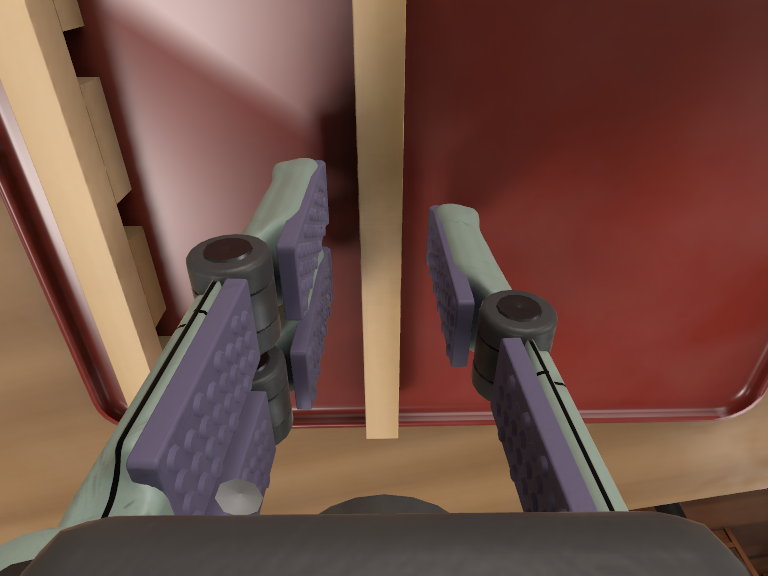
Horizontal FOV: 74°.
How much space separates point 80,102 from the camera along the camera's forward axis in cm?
13.3

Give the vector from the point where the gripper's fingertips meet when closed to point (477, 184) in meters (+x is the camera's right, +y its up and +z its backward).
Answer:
(0.031, 0.027, -0.031)

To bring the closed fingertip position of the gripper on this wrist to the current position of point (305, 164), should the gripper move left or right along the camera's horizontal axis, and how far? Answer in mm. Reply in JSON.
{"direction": "left", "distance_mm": 18}

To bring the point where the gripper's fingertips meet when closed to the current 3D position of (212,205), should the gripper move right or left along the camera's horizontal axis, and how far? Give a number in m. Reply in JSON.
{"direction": "left", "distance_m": 0.054}

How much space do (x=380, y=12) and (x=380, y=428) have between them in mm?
136

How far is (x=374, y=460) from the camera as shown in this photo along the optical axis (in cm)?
24.2

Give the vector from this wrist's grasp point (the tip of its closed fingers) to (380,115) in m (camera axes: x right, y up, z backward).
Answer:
(0.000, 0.037, 0.005)

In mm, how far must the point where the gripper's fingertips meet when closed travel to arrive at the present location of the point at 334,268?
49

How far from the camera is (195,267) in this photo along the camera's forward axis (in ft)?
0.29

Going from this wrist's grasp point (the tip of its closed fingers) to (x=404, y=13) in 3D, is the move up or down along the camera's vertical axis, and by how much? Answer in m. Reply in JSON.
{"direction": "up", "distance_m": 0.056}

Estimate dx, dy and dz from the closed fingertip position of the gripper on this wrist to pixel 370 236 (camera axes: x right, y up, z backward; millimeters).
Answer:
(-3, 9, -13)

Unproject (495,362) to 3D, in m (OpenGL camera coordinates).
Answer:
(0.022, -0.014, -0.099)

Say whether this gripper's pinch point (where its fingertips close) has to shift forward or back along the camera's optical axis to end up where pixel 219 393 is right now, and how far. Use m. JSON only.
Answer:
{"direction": "back", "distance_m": 0.059}

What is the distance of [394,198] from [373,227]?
0.01 m

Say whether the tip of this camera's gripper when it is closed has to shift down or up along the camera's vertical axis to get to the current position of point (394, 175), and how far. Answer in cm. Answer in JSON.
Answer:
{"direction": "up", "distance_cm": 2.4}

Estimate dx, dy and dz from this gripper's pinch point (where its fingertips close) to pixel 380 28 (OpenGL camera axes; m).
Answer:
(0.001, 0.053, 0.016)

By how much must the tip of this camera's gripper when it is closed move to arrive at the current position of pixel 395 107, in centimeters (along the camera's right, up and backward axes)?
(0.4, 3.9, 0.6)

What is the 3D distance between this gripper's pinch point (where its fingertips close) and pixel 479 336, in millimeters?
40

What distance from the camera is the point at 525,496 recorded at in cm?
8.2
